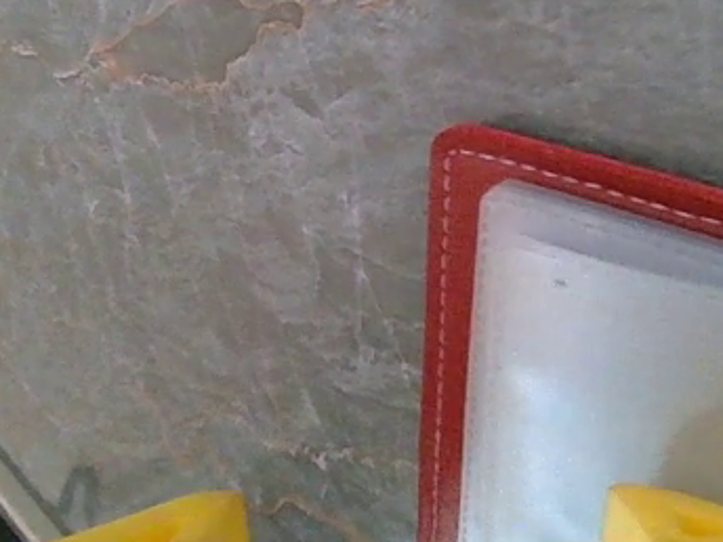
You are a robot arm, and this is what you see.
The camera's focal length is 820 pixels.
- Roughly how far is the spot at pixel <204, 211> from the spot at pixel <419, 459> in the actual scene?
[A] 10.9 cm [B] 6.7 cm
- B
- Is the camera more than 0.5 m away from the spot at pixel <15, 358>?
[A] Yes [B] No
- B
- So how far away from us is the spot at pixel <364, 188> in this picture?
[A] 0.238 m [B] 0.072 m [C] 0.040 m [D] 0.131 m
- D
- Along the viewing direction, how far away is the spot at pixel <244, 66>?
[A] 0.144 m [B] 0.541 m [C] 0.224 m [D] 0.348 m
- A
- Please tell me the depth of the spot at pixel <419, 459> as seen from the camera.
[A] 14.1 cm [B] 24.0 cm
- A
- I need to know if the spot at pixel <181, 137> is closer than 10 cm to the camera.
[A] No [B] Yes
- A
